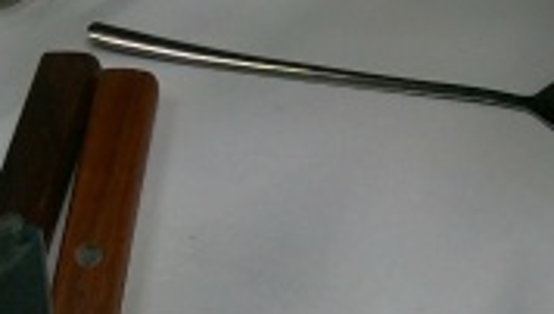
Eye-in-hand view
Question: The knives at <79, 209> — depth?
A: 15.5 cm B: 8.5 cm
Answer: A

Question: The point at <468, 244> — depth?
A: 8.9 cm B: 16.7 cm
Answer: B

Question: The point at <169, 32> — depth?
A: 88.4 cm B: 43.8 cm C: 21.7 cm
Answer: C

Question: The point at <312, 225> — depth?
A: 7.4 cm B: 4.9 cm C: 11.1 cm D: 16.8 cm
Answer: D

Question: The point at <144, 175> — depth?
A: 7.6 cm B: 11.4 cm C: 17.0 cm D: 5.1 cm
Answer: C

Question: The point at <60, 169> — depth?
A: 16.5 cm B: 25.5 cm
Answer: A

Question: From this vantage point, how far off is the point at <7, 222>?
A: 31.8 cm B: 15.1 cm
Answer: B

